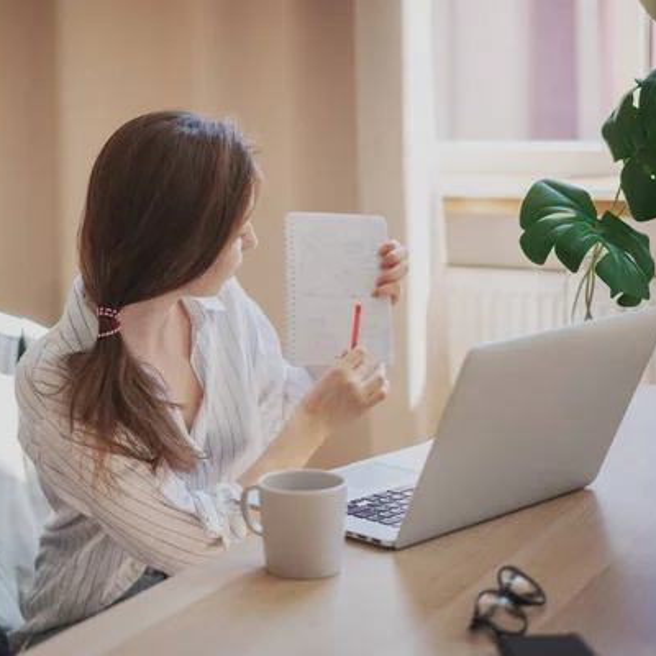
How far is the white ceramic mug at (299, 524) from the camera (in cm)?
111.6
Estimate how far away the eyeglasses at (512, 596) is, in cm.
104.5
